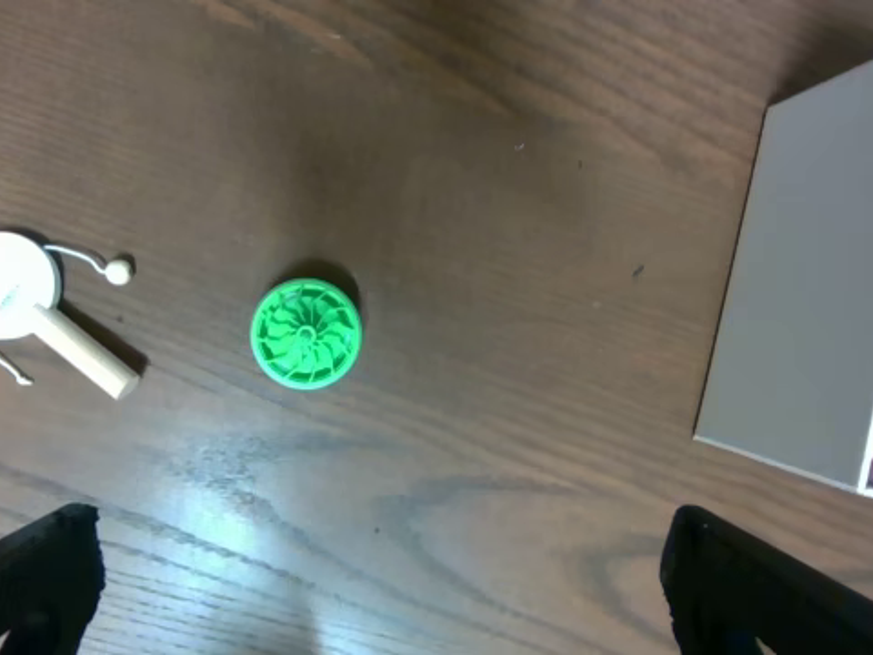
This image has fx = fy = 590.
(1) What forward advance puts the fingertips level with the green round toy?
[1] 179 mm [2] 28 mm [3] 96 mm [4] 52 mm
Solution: 1
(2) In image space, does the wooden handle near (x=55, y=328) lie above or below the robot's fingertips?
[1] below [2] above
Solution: 2
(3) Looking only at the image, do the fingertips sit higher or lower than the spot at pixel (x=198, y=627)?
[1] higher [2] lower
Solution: 1
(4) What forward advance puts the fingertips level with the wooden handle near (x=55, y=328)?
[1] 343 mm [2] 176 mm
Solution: 2
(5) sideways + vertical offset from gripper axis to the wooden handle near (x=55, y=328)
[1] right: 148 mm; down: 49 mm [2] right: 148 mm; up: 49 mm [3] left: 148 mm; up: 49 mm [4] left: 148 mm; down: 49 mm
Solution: 4
